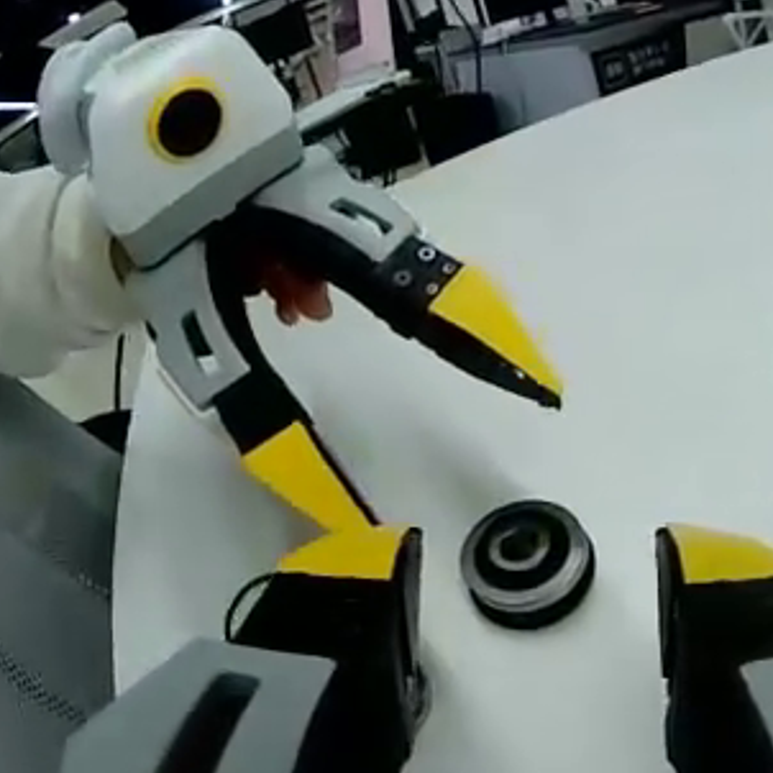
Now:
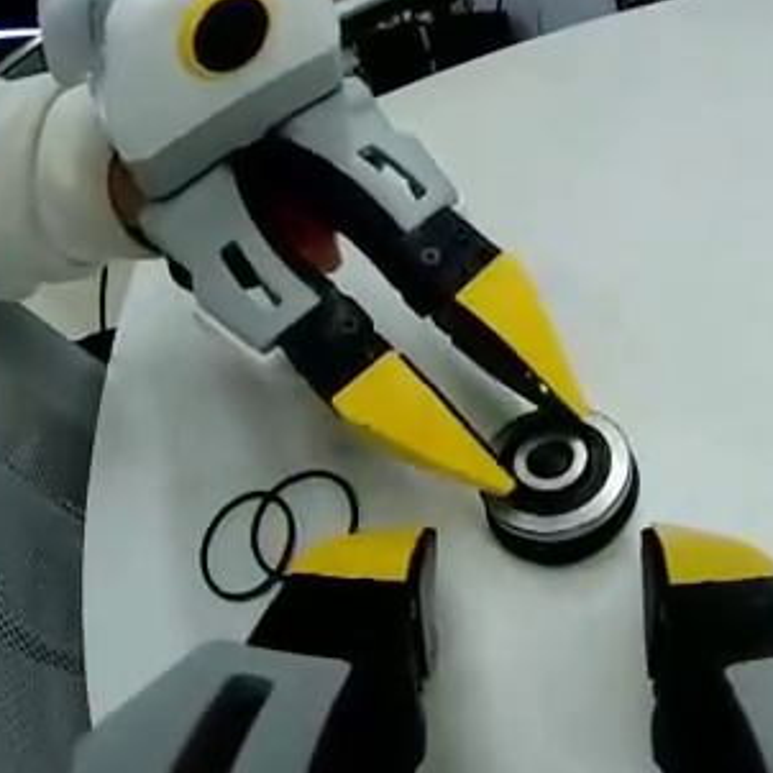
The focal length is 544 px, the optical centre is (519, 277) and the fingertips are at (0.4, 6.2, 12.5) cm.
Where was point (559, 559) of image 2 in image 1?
[532, 624]
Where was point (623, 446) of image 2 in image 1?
[579, 534]
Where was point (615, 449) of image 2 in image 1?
[573, 535]
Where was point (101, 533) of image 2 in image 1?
[122, 608]
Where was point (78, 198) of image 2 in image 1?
[89, 271]
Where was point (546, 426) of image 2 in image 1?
[514, 518]
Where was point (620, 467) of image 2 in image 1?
[578, 549]
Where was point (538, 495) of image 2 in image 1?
[510, 574]
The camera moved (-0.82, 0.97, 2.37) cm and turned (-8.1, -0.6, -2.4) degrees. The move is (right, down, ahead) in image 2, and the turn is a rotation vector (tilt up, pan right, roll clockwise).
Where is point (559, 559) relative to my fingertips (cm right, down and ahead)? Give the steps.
Match in image 1: (532, 624)
Lens distortion: too large to triangulate
Estimated depth ≈ 13.0 cm
Right of the camera ≈ 1.1 cm
Down from the camera ≈ 7.5 cm
Offset = (right, down, depth) - fingertips = (1.1, 7.5, 13.0) - (0.4, 6.2, 12.5) = (0.7, 1.3, 0.5) cm
Is that point where the fingertips would close? maybe
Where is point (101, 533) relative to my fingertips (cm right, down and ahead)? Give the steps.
Match in image 1: (122, 608)
Lens distortion: too large to triangulate
Estimated depth ≈ 16.4 cm
Right of the camera ≈ -18.2 cm
Down from the camera ≈ 11.2 cm
Offset = (right, down, depth) - fingertips = (-18.2, 11.2, 16.4) - (0.4, 6.2, 12.5) = (-18.6, 5.0, 3.9) cm
Is that point where the fingertips would close? no
